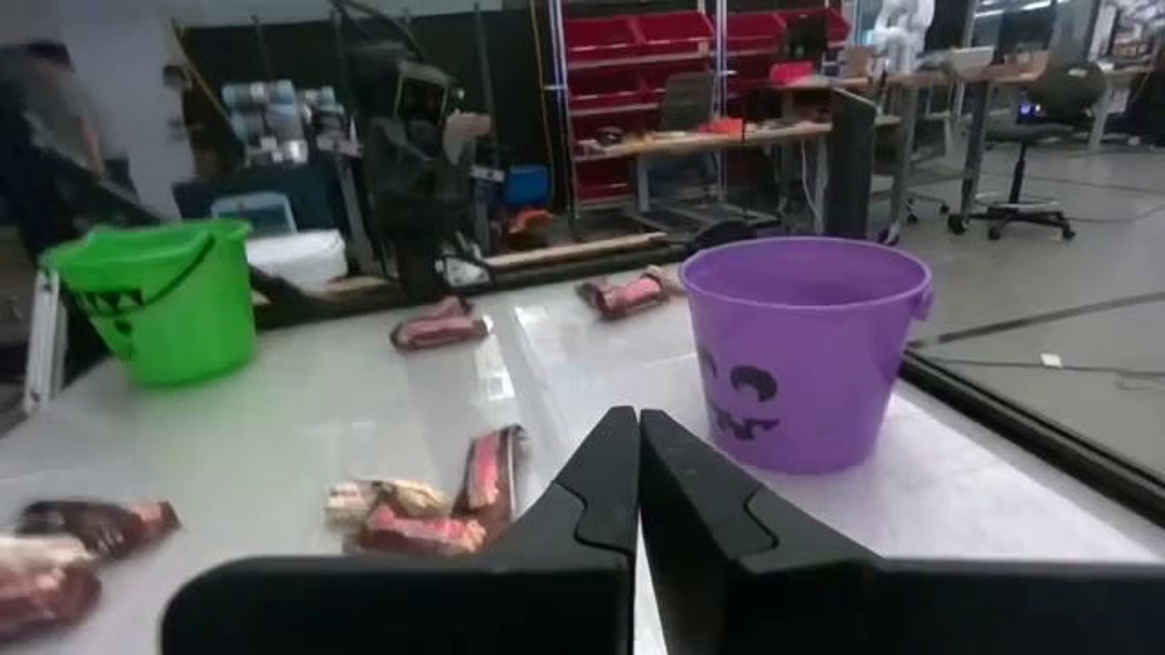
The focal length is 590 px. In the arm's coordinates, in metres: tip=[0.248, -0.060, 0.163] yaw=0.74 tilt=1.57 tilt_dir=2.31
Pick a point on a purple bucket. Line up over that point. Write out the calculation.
Purple bucket: at (830, 326)
Going straight down, the gripper lands: below the picture
Offset right in the picture ≈ 0.110 m
Offset up in the picture ≈ 0.192 m
Picture right, in the arm's axes = (cos(yaw), sin(yaw)) = (cos(0.74), sin(0.74)) = (0.738, 0.674)
Picture up, in the arm's axes = (-sin(yaw), cos(yaw)) = (-0.674, 0.738)
Move = offset right · picture right + offset up · picture up = 0.110 · (0.738, 0.674) + 0.192 · (-0.674, 0.738) = (-0.048, 0.216) m
Target = tip + move = (0.248, -0.060) + (-0.048, 0.216) = (0.200, 0.156) m
Distance to move = √((-0.048)² + 0.216²) = 0.221 m
Lined up to begin with (within 0.02 m)? 0.221 ≥ 0.02, so no
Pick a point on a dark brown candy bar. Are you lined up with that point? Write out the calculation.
Dark brown candy bar: at (115, 530)
Going straight down, the gripper lands: below the picture
Offset right in the picture ≈ -0.304 m
Offset up in the picture ≈ 0.183 m
Picture right, in the arm's axes = (cos(yaw), sin(yaw)) = (cos(0.74), sin(0.74)) = (0.738, 0.674)
Picture up, in the arm's axes = (-sin(yaw), cos(yaw)) = (-0.674, 0.738)
Move = offset right · picture right + offset up · picture up = -0.304 · (0.738, 0.674) + 0.183 · (-0.674, 0.738) = (-0.348, -0.070) m
Target = tip + move = (0.248, -0.060) + (-0.348, -0.070) = (-0.100, -0.130) m
Distance to move = √((-0.348)² + (-0.070)²) = 0.355 m
Lined up (within 0.02 m)? 0.355 ≥ 0.02, so no
